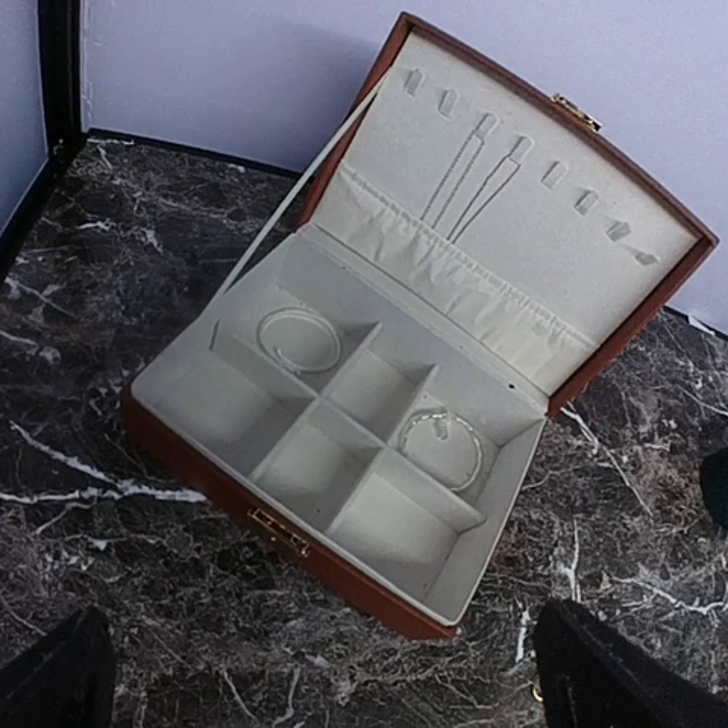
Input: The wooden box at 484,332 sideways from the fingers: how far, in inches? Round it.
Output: Right by 5 inches
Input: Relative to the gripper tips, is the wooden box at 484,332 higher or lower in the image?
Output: Higher
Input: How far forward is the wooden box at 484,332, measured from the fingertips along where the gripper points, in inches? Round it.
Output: 11 inches
